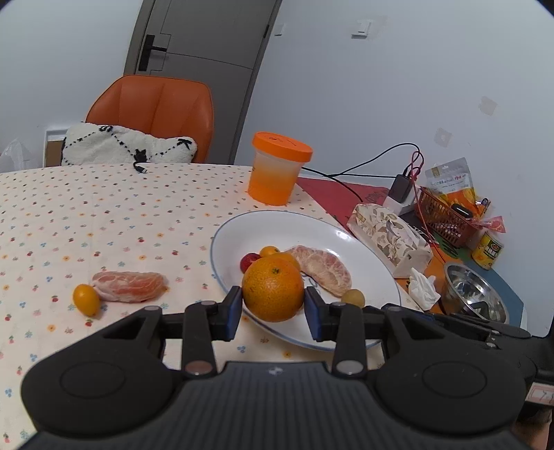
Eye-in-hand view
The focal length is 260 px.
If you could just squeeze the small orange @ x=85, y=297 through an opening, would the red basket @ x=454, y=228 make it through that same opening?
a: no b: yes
a
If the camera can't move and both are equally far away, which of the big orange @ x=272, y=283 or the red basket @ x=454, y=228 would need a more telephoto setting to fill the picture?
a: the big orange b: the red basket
a
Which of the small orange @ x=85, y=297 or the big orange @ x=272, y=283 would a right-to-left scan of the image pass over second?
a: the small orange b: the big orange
a
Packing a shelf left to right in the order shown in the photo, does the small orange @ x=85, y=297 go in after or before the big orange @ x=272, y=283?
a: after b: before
b
